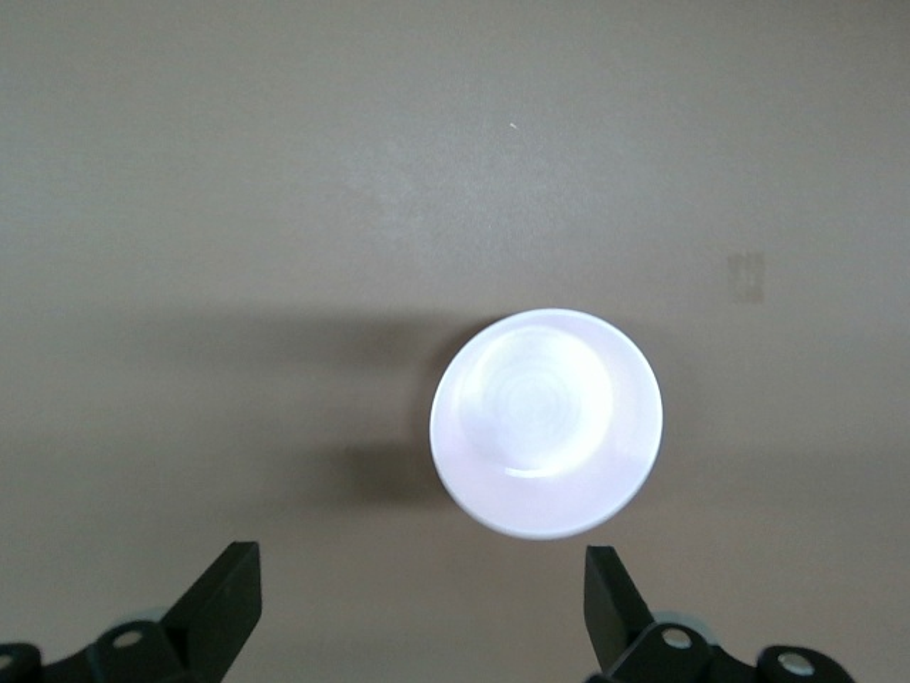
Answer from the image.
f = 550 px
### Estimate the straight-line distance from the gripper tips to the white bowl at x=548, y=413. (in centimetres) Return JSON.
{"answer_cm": 16.9}

